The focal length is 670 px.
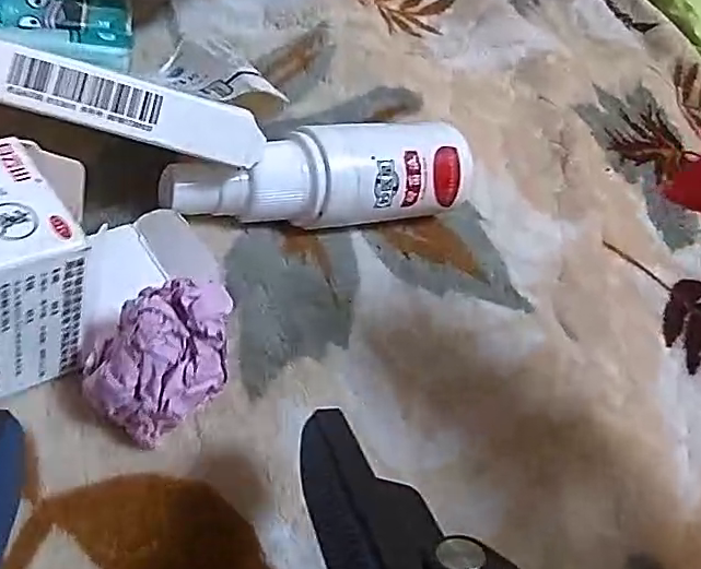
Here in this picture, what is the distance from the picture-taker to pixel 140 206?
17.1cm

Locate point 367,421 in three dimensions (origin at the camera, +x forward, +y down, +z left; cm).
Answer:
(15.8, 3.2, -0.5)

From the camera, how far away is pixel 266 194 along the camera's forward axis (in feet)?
0.578

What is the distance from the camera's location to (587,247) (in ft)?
0.838

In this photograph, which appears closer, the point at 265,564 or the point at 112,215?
the point at 265,564

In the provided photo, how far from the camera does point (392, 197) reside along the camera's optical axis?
195 mm

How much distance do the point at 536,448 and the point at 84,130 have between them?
14.3cm

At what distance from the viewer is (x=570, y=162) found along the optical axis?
0.294 m

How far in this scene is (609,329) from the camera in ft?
0.743

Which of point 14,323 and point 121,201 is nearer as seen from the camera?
point 14,323

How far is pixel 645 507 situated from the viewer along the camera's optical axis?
0.177 m

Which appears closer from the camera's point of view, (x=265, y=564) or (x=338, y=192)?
(x=265, y=564)

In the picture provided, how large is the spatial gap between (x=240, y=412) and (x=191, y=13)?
0.553 feet

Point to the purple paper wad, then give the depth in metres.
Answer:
(161,360), 0.123 metres

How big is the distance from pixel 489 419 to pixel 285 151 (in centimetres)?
9.0

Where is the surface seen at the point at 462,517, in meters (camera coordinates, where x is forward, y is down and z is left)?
(0.151, 0.054, -0.028)

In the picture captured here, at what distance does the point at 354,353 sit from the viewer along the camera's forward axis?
6.71 inches

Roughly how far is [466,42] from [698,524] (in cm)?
25.7
